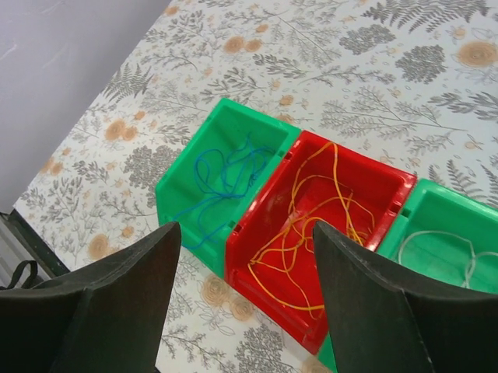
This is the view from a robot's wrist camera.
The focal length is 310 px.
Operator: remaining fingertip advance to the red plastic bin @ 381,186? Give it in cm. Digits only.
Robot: 10.6
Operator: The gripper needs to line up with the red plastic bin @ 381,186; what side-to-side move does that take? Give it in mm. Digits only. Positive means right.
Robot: 126
